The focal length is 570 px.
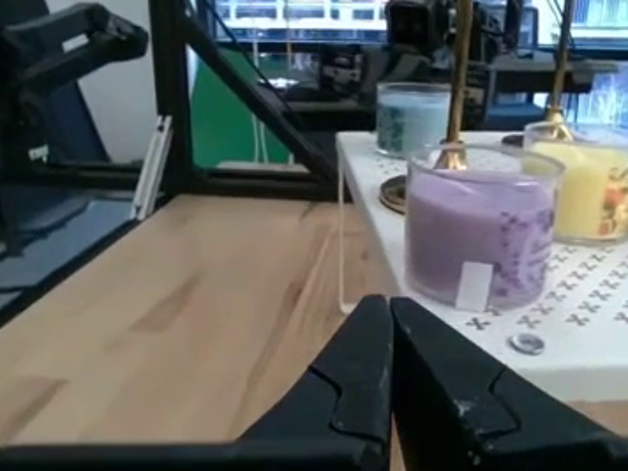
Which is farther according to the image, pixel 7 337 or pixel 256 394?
pixel 7 337

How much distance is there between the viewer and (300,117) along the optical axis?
3.767 feet

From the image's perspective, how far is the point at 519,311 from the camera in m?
0.181

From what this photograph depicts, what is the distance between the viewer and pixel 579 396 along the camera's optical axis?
15.6 cm

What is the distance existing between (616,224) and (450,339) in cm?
18.0

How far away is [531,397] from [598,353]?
0.109 meters

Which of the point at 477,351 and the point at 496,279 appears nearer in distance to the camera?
the point at 477,351

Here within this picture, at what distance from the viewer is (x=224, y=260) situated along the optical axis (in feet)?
1.977

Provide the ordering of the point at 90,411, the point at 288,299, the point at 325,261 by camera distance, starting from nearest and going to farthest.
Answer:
the point at 90,411
the point at 288,299
the point at 325,261

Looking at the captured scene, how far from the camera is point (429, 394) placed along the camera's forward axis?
0.245 feet

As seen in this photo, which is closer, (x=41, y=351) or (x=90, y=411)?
(x=90, y=411)

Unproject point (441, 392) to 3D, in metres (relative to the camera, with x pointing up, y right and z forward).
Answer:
(-0.019, 0.016, 0.069)

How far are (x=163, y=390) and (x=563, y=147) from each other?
0.301 metres

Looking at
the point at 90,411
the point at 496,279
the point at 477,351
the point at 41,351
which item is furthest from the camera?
the point at 41,351

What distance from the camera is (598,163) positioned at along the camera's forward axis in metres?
0.222

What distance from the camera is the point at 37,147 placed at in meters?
0.863

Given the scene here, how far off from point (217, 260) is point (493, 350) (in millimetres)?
466

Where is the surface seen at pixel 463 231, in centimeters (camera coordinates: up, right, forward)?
(0.1, 4.7, 17.5)

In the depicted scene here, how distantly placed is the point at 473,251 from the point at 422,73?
396 millimetres

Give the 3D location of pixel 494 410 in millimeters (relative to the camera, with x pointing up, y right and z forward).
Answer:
(-19, 20, 63)

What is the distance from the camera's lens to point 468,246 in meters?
0.176

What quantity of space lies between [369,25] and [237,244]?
10.391 feet

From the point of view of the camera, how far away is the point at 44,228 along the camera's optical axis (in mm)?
3105
